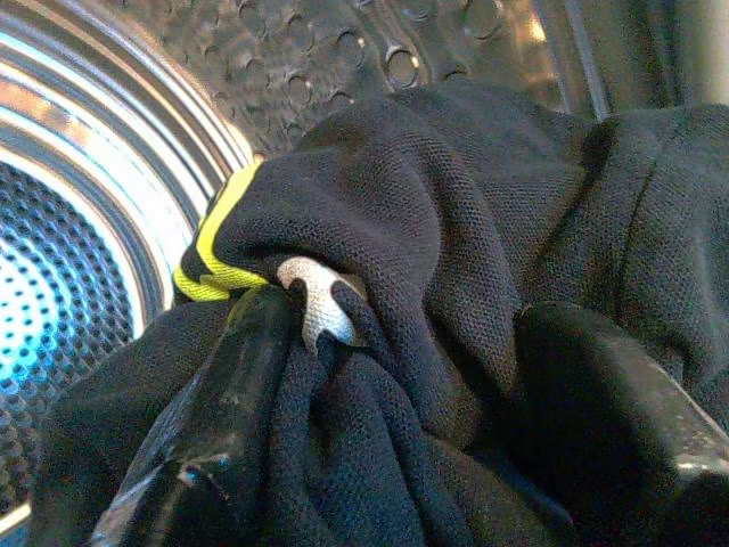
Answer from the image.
Relative to the camera, the drum located at 103,227 sits at a depth of 44.5 centimeters.
Point 101,34 has a depth from the camera of 38.9 centimeters.
Of point 268,119 and point 609,255, the more distant from the viewpoint is point 268,119.
The nearer to the camera, of point 334,360 and point 185,283, is point 334,360.
The camera sees point 238,307 at a depth of 9.2 centimeters.
The distance separating the drum located at 103,227 and point 334,360 is roughly 44.2 centimeters.
From where the picture was taken, point 131,231 is about 45.8 centimeters away.
